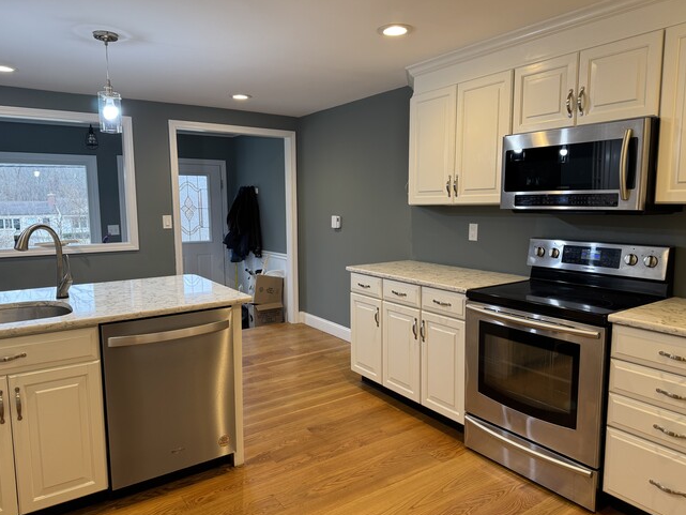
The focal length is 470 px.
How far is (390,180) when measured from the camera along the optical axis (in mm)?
4063

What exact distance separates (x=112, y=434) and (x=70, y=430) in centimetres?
18

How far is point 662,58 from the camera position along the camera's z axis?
2078mm

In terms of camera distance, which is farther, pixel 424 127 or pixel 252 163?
pixel 252 163

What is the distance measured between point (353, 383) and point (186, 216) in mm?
4146

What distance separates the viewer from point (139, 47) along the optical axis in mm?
2877

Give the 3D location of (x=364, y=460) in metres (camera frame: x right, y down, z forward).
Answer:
(0.12, 1.11, 2.58)

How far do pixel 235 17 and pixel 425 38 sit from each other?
41.9 inches

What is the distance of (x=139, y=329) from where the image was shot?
2.14 meters

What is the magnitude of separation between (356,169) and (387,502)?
296 centimetres

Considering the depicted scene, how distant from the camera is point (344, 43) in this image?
2.80 meters

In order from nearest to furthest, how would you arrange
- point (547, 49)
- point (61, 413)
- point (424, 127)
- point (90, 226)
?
point (61, 413)
point (547, 49)
point (424, 127)
point (90, 226)

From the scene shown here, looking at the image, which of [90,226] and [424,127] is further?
[90,226]

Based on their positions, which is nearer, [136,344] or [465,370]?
[136,344]

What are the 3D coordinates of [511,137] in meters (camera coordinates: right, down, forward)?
(0.94, -0.67, 2.67)

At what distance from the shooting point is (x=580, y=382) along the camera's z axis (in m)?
2.12

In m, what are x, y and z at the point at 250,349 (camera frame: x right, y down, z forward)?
(-0.87, 0.87, 4.50)

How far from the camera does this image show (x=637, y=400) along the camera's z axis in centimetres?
197

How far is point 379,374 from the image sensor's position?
3.35m

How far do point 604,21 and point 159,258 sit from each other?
3.91m

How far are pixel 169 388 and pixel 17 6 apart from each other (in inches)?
77.0

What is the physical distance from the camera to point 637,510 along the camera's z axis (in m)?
2.07

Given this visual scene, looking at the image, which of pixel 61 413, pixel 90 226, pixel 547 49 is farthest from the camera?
pixel 90 226
